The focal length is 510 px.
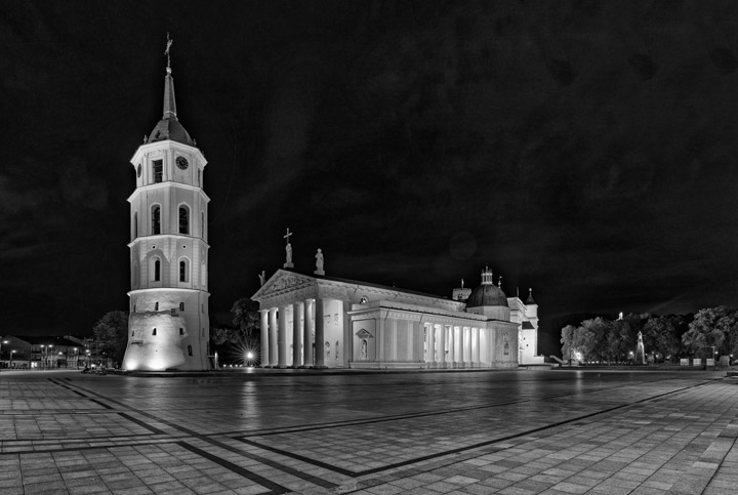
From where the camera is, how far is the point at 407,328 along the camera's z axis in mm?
72938

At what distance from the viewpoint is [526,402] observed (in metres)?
20.2

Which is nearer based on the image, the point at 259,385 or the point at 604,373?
the point at 259,385

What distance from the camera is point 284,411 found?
53.1ft

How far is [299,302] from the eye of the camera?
7444cm

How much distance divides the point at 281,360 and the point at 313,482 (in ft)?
243

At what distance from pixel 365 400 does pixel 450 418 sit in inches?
270

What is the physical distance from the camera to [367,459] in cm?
886

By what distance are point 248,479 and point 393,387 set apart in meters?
23.0

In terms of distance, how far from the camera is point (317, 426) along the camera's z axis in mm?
12672

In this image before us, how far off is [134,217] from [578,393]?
4508 centimetres

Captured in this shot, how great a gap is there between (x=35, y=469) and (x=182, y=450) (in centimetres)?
241

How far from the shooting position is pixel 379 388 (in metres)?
28.7

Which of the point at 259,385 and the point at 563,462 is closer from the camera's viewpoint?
the point at 563,462

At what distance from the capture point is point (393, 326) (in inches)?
2763

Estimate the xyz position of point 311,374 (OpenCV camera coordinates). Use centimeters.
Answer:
(-563, 1237, 4969)

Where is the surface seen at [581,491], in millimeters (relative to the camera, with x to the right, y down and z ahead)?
(2876, 3299, 6906)

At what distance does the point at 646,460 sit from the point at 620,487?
2.29m

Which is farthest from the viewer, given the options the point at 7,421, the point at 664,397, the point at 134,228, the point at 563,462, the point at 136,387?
the point at 134,228

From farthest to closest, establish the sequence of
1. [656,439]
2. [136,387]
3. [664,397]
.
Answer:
1. [136,387]
2. [664,397]
3. [656,439]

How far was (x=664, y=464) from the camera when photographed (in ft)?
28.3

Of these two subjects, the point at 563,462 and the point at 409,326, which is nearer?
the point at 563,462

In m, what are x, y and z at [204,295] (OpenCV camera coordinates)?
(-16.49, 4.83, 51.19)
